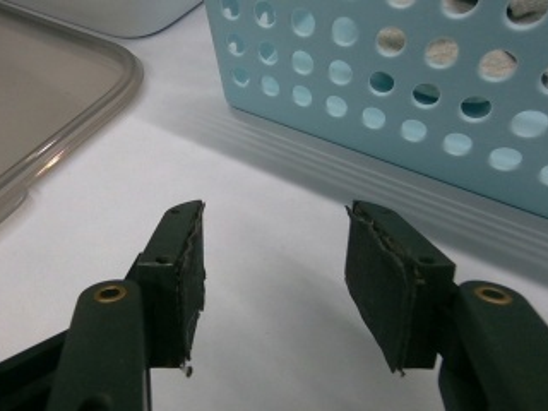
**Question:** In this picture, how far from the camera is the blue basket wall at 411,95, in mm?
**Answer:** about 127 millimeters

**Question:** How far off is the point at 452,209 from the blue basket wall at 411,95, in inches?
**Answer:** about 2 inches

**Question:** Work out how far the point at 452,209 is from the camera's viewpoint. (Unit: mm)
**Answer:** about 143 millimeters

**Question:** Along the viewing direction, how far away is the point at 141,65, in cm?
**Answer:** about 20 centimeters

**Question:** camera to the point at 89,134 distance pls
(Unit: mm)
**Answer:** about 174 millimeters

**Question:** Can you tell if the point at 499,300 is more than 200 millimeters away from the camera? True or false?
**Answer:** false

